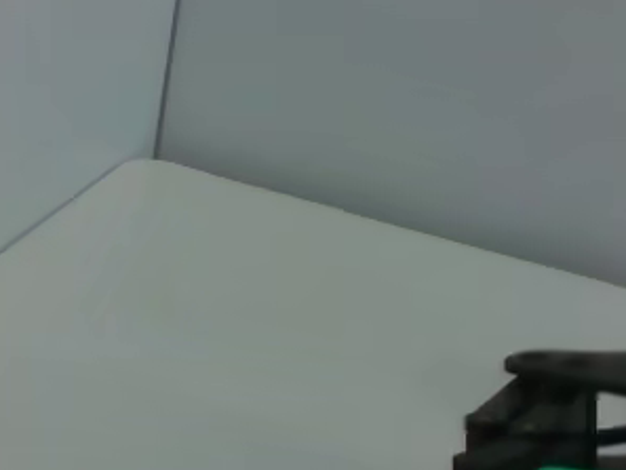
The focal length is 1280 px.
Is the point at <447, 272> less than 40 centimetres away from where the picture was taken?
no
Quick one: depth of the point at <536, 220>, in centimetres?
80.6 centimetres
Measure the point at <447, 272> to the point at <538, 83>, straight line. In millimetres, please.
122 millimetres
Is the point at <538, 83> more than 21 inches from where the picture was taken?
yes
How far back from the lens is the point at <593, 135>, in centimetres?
77.8 centimetres
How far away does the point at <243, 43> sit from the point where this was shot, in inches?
31.7 inches
